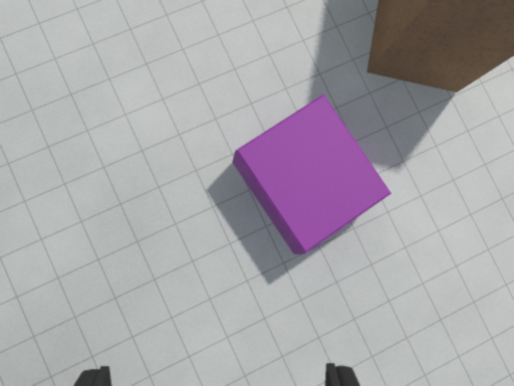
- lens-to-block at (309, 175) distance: 16.9 centimeters
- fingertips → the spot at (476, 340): 12.7 centimeters
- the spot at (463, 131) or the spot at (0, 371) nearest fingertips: The spot at (0, 371)
